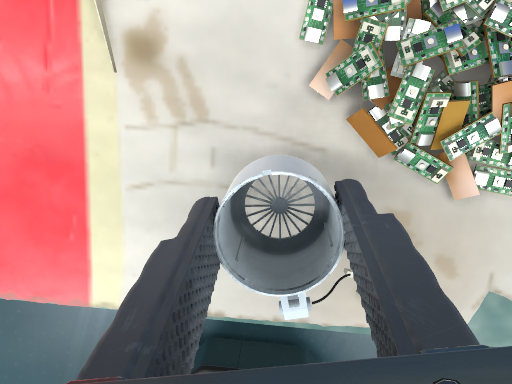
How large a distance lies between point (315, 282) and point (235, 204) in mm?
62

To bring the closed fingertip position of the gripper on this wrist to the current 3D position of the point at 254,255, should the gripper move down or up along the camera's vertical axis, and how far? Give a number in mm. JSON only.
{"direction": "down", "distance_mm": 22}

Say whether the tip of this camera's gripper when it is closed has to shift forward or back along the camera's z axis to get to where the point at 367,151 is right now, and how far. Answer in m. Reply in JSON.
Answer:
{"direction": "forward", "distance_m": 0.045}

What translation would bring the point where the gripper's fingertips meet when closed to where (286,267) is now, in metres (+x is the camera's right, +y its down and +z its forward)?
(0.004, 0.026, 0.003)

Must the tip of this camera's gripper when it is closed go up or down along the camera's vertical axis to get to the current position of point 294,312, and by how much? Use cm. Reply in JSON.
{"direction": "down", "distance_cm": 4.7}

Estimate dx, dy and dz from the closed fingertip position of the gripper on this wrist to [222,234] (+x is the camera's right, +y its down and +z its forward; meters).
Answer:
(-0.025, 0.009, -0.013)

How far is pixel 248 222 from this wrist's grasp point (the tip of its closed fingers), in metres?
0.026

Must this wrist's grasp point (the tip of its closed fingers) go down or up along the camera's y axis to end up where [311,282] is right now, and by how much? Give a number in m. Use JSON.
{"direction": "down", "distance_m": 0.029}

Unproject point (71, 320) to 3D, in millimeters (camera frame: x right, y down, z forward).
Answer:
(-480, 334, 1155)

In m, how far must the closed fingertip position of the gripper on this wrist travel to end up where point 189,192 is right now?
0.078

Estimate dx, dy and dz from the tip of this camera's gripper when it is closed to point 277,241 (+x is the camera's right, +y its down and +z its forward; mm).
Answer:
(0, 16, 22)

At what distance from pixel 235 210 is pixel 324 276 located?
6.3cm

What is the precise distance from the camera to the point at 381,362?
0.241 ft

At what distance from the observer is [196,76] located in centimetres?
24.9

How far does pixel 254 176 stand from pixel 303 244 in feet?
0.219

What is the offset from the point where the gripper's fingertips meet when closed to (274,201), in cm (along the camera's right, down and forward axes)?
(-0.1, -0.5, 1.6)

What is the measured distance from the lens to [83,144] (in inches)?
10.37

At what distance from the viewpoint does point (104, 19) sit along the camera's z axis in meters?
0.245

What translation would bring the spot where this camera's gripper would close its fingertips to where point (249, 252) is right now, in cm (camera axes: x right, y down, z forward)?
(-1.4, 2.0, 1.0)

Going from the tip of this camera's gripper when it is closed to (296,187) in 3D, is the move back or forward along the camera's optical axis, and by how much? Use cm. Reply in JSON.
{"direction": "forward", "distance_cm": 5.3}
